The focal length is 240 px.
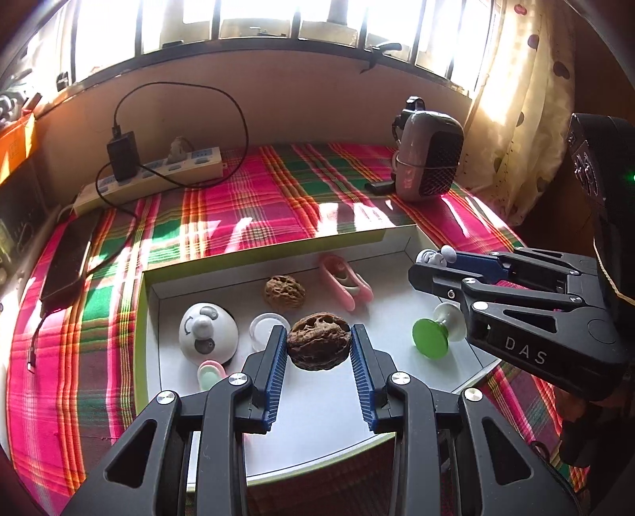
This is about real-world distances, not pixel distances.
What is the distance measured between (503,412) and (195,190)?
0.42 metres

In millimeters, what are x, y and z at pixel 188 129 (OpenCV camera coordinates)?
(-226, -246, 335)

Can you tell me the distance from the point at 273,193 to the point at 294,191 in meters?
0.03

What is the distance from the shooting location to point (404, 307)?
0.20 m

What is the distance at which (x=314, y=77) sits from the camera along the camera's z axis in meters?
0.35

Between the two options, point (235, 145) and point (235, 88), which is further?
point (235, 145)

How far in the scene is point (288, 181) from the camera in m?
0.32

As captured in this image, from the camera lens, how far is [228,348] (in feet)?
0.47

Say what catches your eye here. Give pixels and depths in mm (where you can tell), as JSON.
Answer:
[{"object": "clear little jar", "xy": [268, 327]}, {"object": "dark brown walnut", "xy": [318, 346], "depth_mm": 105}, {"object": "white panda-faced dome", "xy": [206, 333], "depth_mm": 137}, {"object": "pink clip", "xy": [346, 283], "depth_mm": 189}, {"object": "white tray", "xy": [317, 416], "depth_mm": 131}, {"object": "green-and-white spool", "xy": [434, 331], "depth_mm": 148}]

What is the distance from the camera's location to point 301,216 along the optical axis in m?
0.26

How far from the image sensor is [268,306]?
18.1cm

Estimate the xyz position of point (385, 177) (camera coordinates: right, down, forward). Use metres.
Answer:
(0.112, -0.153, 0.373)

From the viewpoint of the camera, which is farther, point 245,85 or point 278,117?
point 278,117

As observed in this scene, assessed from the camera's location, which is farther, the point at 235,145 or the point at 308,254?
the point at 235,145

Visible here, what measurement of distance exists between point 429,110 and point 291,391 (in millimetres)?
654

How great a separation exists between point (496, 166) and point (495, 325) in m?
0.72

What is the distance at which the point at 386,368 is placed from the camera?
3.34 inches

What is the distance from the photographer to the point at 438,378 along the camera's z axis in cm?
15.3
